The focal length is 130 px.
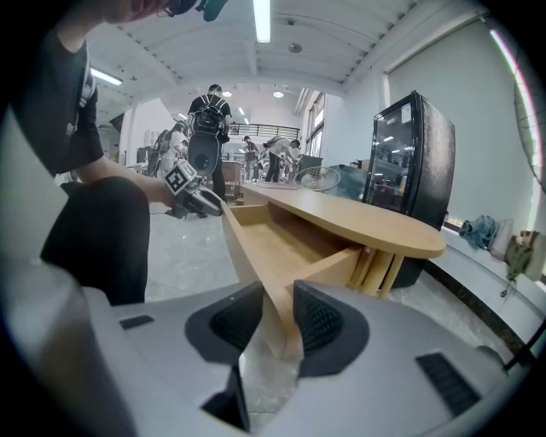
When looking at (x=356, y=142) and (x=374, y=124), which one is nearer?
(x=374, y=124)

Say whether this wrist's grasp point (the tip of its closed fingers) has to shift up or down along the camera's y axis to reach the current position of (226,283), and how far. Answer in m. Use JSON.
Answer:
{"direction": "down", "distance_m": 0.307}

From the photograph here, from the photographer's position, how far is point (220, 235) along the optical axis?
109.4 centimetres

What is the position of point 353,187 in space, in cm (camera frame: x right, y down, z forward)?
(100.7, -39.1, 154.5)

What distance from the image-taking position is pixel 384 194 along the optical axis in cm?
59.3

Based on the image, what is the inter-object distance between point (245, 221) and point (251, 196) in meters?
0.257

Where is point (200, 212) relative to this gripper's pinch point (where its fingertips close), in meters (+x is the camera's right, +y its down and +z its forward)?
(-0.213, -0.066, 0.230)

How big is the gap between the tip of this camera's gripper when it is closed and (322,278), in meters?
0.072

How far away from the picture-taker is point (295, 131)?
5.905 metres

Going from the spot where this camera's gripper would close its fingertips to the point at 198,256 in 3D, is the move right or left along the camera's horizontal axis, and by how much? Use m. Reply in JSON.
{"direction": "left", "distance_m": 0.545}

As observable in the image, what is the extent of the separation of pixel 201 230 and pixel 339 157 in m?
2.877

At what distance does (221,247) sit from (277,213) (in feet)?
2.205

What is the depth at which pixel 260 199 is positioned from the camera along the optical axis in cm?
50.3

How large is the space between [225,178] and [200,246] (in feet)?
5.374

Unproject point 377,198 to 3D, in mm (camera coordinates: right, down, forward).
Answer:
(591, -109, 648)

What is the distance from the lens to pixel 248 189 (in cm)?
64.0

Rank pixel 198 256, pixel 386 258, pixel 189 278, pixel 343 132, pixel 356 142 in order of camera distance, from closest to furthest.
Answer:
1. pixel 386 258
2. pixel 189 278
3. pixel 198 256
4. pixel 356 142
5. pixel 343 132

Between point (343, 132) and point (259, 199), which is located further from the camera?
point (343, 132)

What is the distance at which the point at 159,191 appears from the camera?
288 mm

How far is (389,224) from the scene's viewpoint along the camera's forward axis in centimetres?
24.5

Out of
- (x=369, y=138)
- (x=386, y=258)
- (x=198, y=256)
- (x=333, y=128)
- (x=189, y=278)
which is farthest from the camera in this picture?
(x=333, y=128)

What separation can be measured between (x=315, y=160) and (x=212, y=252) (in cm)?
284.9

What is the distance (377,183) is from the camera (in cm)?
65.0

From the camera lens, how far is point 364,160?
1.627 m

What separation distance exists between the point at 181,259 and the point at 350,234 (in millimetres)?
989

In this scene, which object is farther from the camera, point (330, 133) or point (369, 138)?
point (330, 133)

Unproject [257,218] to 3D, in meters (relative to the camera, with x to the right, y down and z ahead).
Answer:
(-0.068, 0.004, 0.420)
